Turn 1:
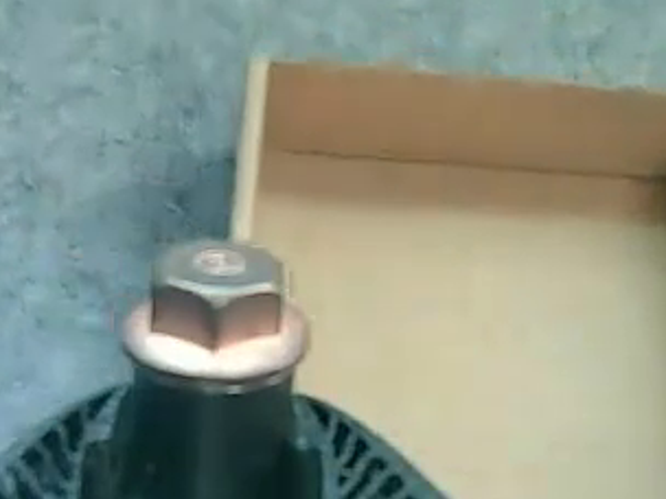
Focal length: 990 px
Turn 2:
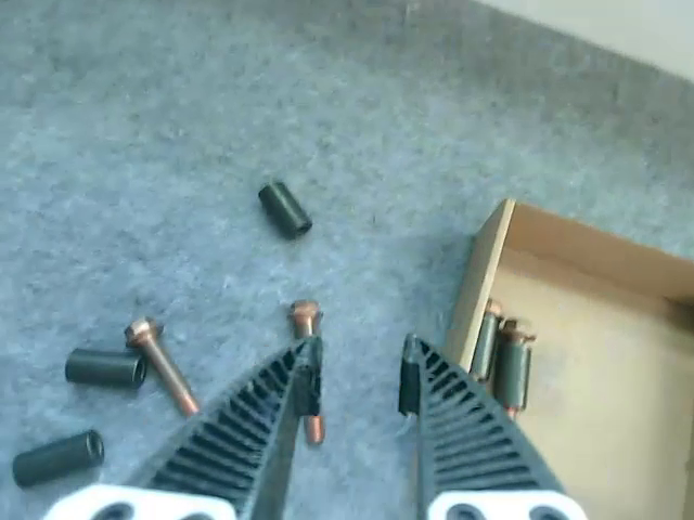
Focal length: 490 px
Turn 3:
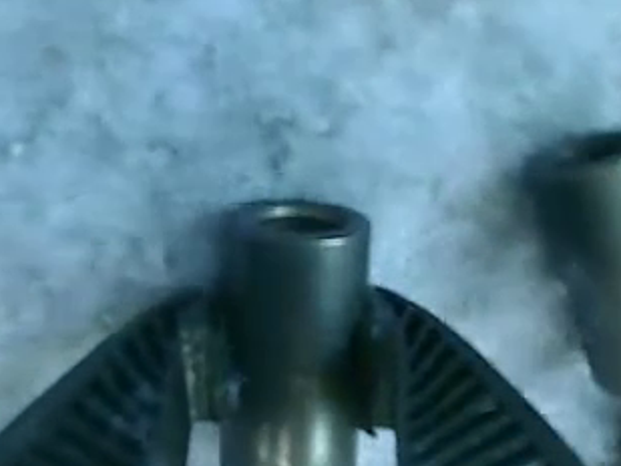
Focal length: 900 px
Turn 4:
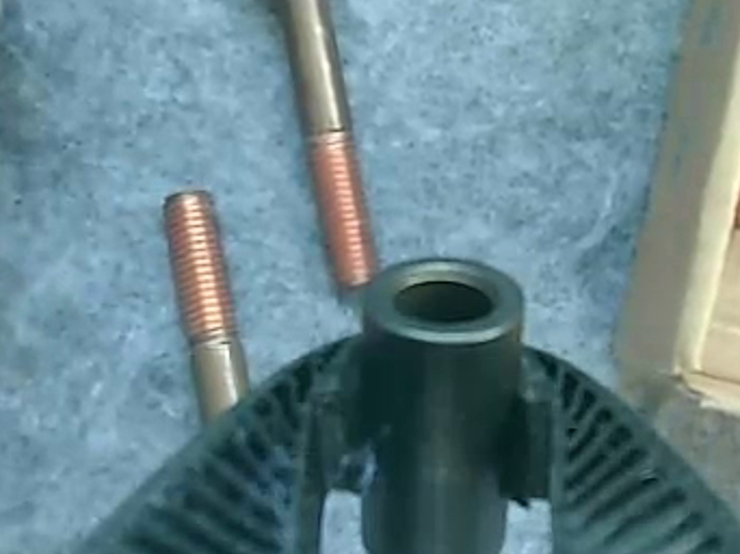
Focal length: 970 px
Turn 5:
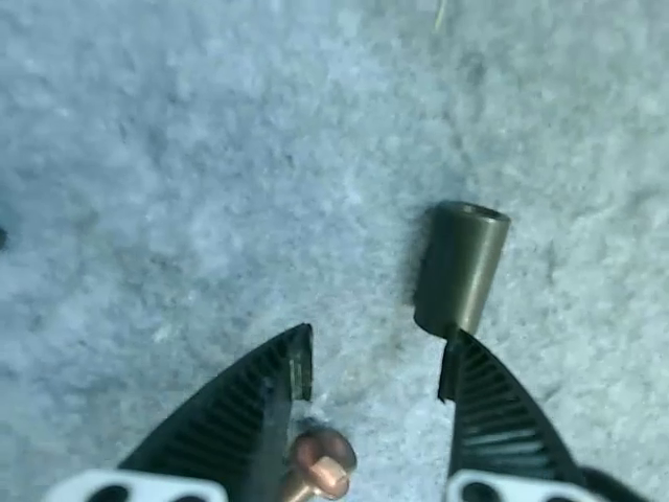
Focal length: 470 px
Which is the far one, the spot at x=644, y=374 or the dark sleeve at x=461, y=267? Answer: The spot at x=644, y=374.
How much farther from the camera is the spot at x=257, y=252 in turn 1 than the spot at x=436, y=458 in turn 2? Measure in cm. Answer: 2.4 centimeters.
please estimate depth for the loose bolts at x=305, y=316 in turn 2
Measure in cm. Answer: 26.5 centimeters.
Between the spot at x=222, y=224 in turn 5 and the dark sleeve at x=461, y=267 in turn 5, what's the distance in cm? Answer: 6.0 centimeters.
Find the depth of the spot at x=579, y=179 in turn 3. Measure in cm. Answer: 11.3 centimeters.
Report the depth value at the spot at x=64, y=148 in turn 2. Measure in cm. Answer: 30.0 centimeters.
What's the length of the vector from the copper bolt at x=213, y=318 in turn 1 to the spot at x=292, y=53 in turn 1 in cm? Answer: 22.7 centimeters.
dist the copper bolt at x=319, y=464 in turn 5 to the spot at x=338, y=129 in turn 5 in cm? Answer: 8.9 centimeters.
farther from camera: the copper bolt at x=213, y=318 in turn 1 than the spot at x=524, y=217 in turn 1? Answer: Nope.
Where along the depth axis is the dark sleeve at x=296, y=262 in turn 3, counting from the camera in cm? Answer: 10.5 centimeters.
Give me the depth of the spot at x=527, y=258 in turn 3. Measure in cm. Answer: 12.8 centimeters.
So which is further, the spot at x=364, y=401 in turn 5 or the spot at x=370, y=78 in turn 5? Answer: The spot at x=364, y=401 in turn 5.
